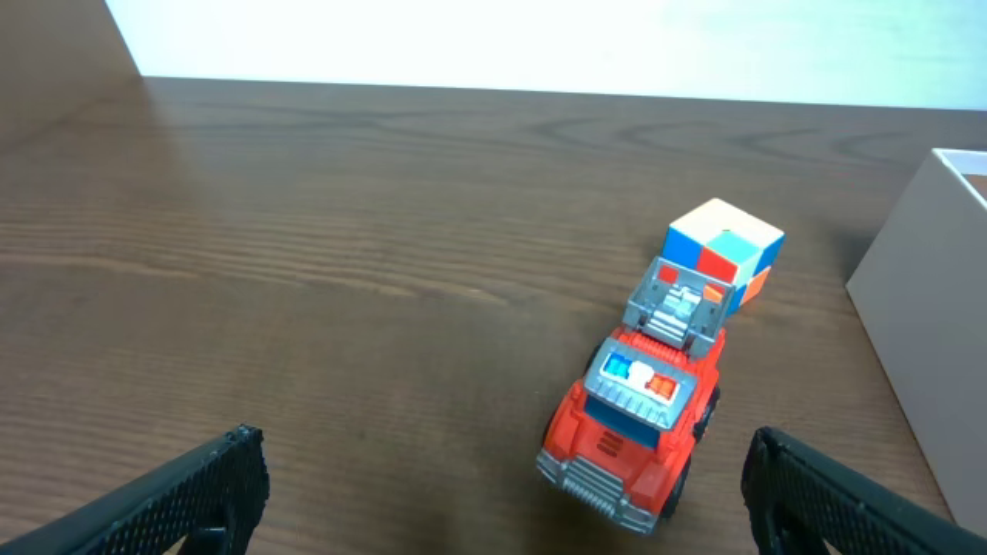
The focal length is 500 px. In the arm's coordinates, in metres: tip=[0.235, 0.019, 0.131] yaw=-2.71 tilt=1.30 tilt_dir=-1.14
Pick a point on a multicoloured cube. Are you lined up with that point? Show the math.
Multicoloured cube: pixel (720, 241)
Where the gripper would land if lowered vertically: below the picture
Offset right in the picture ≈ 0.133 m
Offset up in the picture ≈ 0.185 m
Picture right, in the arm's axes = (cos(yaw), sin(yaw)) = (cos(-2.71), sin(-2.71)) = (-0.908, -0.418)
Picture up, in the arm's axes = (-sin(yaw), cos(yaw)) = (0.418, -0.908)
Move = offset right · picture right + offset up · picture up = 0.133 · (-0.908, -0.418) + 0.185 · (0.418, -0.908) = (-0.043, -0.224) m
Goal = tip + move = (0.235, 0.019) + (-0.043, -0.224) = (0.192, -0.205) m
Length of the move = √((-0.043)² + (-0.224)²) = 0.228 m
Lined up (within 0.02 m)? 0.228 ≥ 0.02, so no
